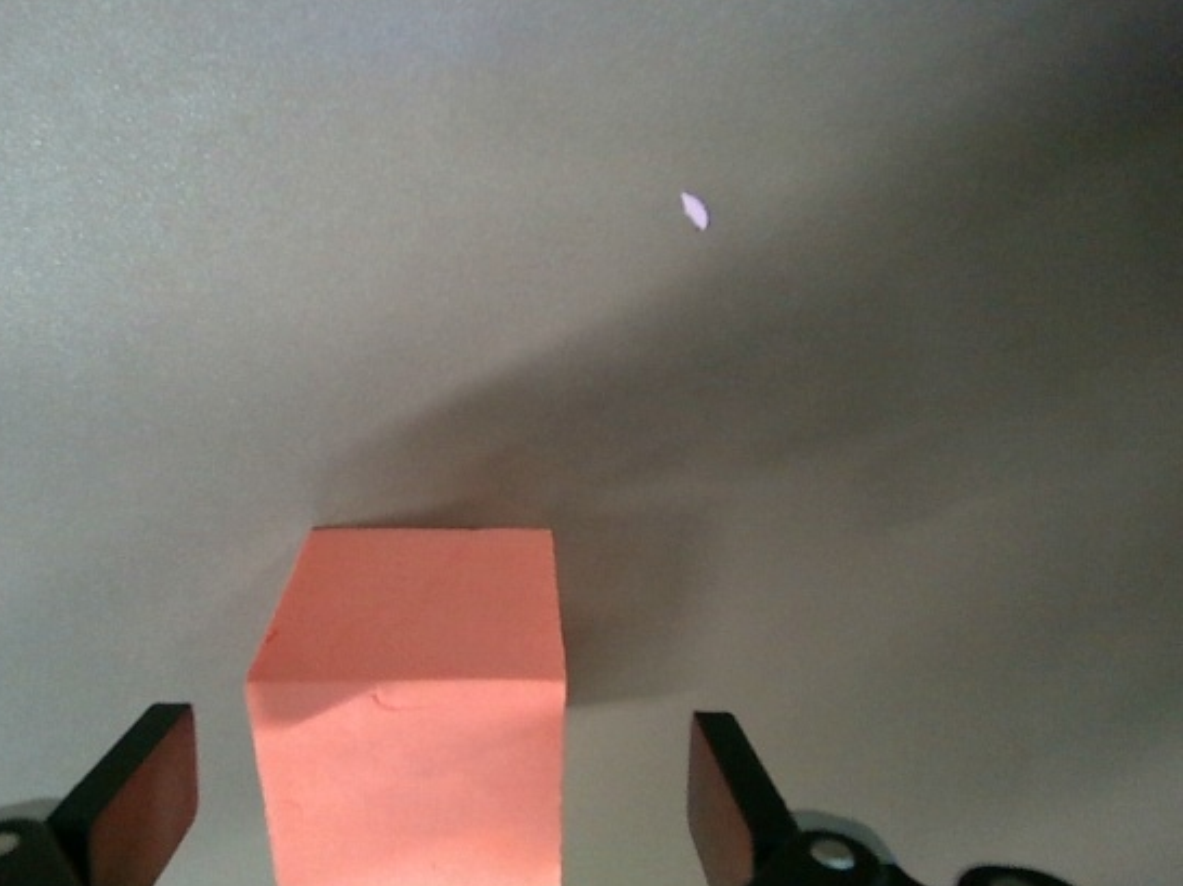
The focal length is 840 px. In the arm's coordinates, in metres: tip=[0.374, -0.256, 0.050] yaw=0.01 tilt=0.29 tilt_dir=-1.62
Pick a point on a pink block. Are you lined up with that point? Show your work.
Pink block: pixel (406, 692)
Where the gripper would land: (444, 744)
Gap right in the image ≈ -0.007 m
Gap up in the image ≈ 0.013 m
Image right, in the arm's axes = (cos(yaw), sin(yaw)) = (cos(0.01), sin(0.01)) = (1.000, 0.010)
Image up, in the arm's axes = (-sin(yaw), cos(yaw)) = (-0.010, 1.000)
Move = gap right * image right + gap up * image up = -0.007 * (1.000, 0.010) + 0.013 * (-0.010, 1.000) = (-0.007, 0.013) m
Target = tip + move = (0.374, -0.256) + (-0.007, 0.013) = (0.367, -0.243) m
Distance to move = sqrt((-0.007)^2 + 0.013^2) = 0.015 m
Lined up (within 0.02 m)? 0.015 < 0.02, so yes
